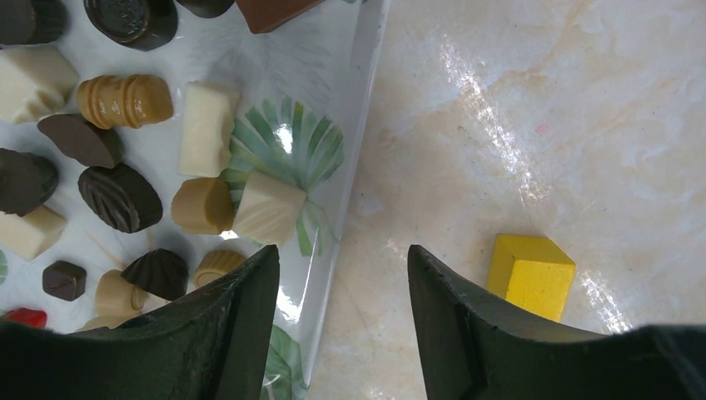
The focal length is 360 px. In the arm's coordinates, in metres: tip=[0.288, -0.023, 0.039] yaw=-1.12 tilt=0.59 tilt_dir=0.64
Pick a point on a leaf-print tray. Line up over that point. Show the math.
Leaf-print tray: pixel (300, 68)
Where the gripper would land: (350, 231)
Error right in the picture ~ -0.021 m
Error up in the picture ~ 0.072 m
Picture right, in the arm's axes = (cos(yaw), sin(yaw)) = (cos(-1.12), sin(-1.12)) = (0.436, -0.900)
Picture up, in the arm's axes = (-sin(yaw), cos(yaw)) = (0.900, 0.436)
Move = error right * picture right + error up * picture up = -0.021 * (0.436, -0.900) + 0.072 * (0.900, 0.436) = (0.056, 0.050) m
Goal = tip + move = (0.288, -0.023) + (0.056, 0.050) = (0.344, 0.027) m
Distance to move = sqrt(0.056**2 + 0.050**2) = 0.075 m
Lined up to begin with (within 0.02 m)? 0.075 >= 0.02, so no
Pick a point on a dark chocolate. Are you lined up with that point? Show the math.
Dark chocolate: pixel (157, 272)
Where the gripper would land: (350, 231)
Error right in the picture ~ -0.085 m
Error up in the picture ~ -0.015 m
Picture right, in the arm's axes = (cos(yaw), sin(yaw)) = (cos(-1.12), sin(-1.12)) = (0.436, -0.900)
Picture up, in the arm's axes = (-sin(yaw), cos(yaw)) = (0.900, 0.436)
Move = error right * picture right + error up * picture up = -0.085 * (0.436, -0.900) + (-0.015) * (0.900, 0.436) = (-0.051, 0.070) m
Goal = tip + move = (0.288, -0.023) + (-0.051, 0.070) = (0.237, 0.047) m
Distance to move = sqrt((-0.051)**2 + 0.070**2) = 0.087 m
Lined up (within 0.02 m)? 0.087 >= 0.02, so no
